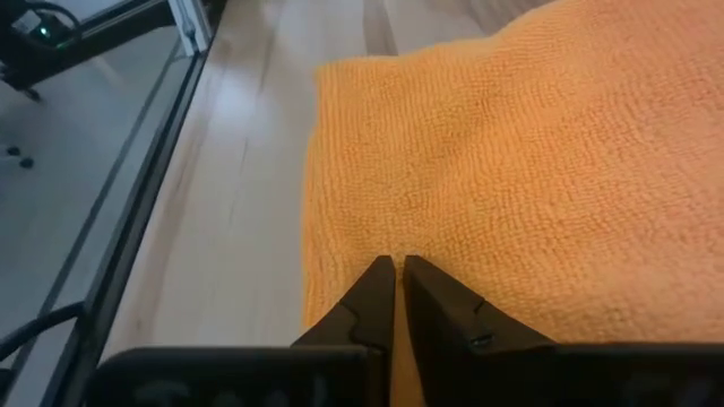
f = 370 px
forward distance from fingertips along the approach axis to the towel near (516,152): 1.1 cm.
TCP vertical move in camera frame for the towel: Up.
lateral correction for the towel: Right.
